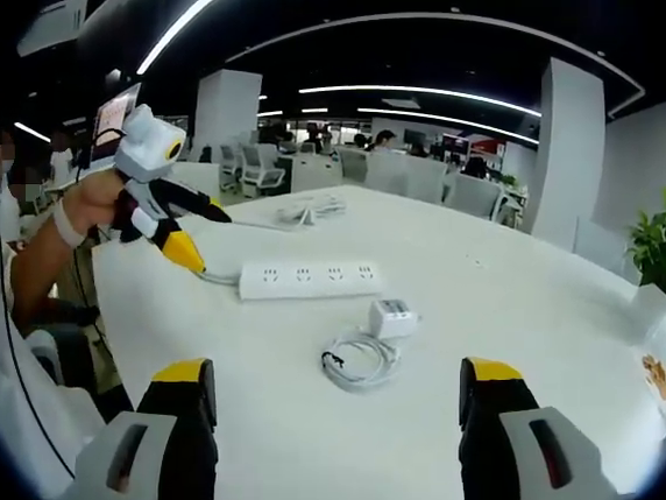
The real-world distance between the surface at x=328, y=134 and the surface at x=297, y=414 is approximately 200.8 in.
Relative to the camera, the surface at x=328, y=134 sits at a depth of 182.1 in.
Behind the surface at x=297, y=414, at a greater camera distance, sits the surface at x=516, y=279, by 10.1 in.
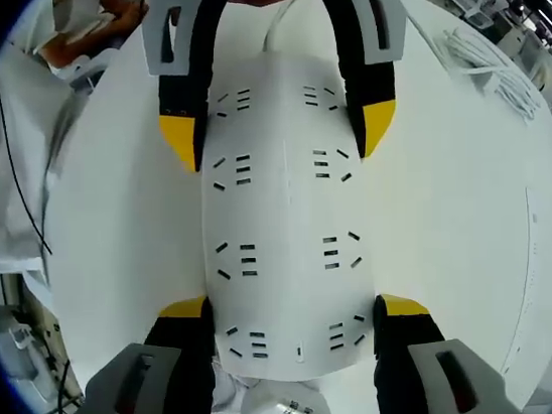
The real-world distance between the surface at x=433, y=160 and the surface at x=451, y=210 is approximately 1.7 in.
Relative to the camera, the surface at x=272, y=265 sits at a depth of 3.9 in.
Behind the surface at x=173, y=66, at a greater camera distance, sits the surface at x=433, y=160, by 2.3 in.
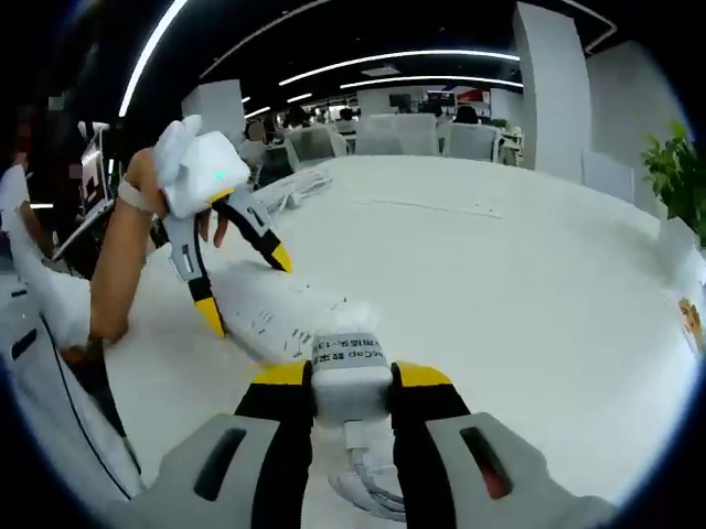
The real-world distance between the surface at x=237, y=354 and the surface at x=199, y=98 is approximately 195.0 in.
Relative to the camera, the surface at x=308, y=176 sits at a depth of 22.7 in.
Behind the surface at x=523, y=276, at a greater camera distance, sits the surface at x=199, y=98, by 101.1 in.
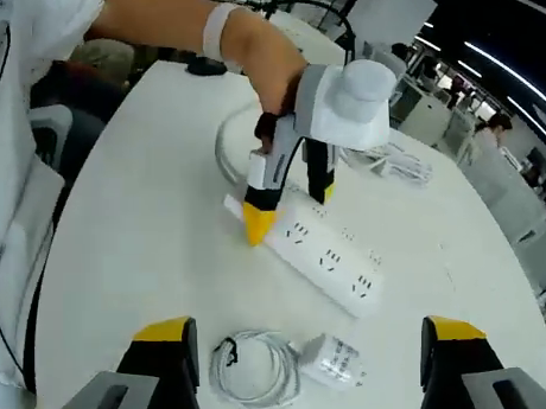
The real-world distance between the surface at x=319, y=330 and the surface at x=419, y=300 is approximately 6.9 in.
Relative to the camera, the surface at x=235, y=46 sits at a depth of 8.1 in.
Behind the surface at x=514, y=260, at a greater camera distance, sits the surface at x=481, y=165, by 14.5 in.
